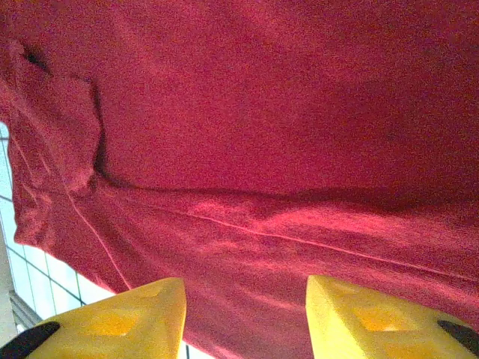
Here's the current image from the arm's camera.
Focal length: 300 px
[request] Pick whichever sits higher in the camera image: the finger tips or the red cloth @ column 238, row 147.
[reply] The red cloth @ column 238, row 147.
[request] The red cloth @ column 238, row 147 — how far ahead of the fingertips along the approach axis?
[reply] 9 cm.
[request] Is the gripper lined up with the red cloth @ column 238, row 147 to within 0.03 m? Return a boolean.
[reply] True
